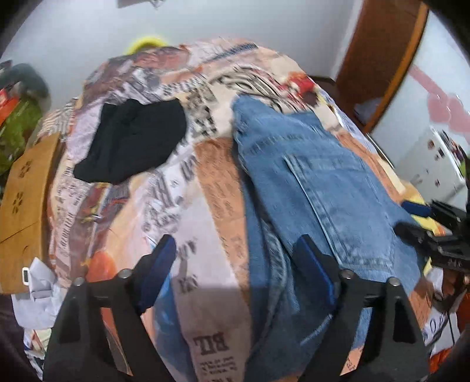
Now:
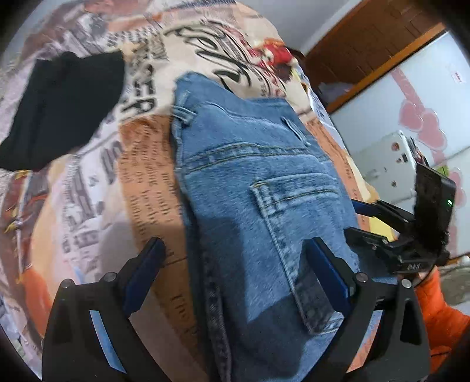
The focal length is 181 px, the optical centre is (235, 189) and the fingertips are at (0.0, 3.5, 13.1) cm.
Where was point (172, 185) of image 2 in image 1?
[236, 177]
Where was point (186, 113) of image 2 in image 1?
[242, 126]
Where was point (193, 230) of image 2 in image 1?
[250, 198]
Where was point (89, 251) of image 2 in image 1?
[168, 228]
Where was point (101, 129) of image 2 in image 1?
[179, 149]
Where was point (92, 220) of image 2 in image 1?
[171, 208]
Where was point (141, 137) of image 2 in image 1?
[210, 152]
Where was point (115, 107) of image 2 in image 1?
[186, 135]
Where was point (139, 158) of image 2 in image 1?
[210, 164]
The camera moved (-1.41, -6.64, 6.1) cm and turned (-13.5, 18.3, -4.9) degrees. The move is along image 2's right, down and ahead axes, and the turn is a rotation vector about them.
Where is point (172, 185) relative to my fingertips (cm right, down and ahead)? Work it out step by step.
Same point in image 1: (236, 177)
Lens distortion: small
Corrected for the turn = (236, 177) rotated by (13.5, -18.3, 4.9) degrees = (178, 128)
Shift in y = 128 - 185 = -57 px
Pixels from centre = 128 - 189 = -61 px
Depth = (focal length · move down - pixels from centre · move ahead) / shift = (181 · (-6.64) - (-61) · 6.1) / (-57) = (-1201.84 - (-372.1)) / (-57) = -829.74 / (-57) = 14.6 cm
Right of the camera ≈ -5.3 cm
Down from the camera ≈ -0.4 cm
Offset = (right, down, depth) - fingertips = (-5.3, -0.4, 14.6) - (0.0, 3.5, 13.1) = (-5.3, -3.9, 1.5) cm
Would closing now pinch that exact spot? no
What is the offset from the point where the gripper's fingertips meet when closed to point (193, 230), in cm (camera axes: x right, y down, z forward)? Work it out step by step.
Same point in image 1: (250, 198)
Lens distortion: small
Corrected for the turn = (250, 198) rotated by (13.5, -18.3, 4.9) degrees = (192, 153)
Shift in y = 153 - 230 = -77 px
Pixels from centre = 153 - 189 = -36 px
Depth = (focal length · move down - pixels from centre · move ahead) / shift = (181 · (-6.64) - (-36) · 6.1) / (-77) = (-1201.84 - (-219.6)) / (-77) = -982.24 / (-77) = 12.8 cm
Right of the camera ≈ -3.1 cm
Down from the camera ≈ 2.9 cm
Offset = (right, down, depth) - fingertips = (-3.1, 2.9, 12.8) - (0.0, 3.5, 13.1) = (-3.1, -0.6, -0.3) cm
Would closing now pinch that exact spot? maybe
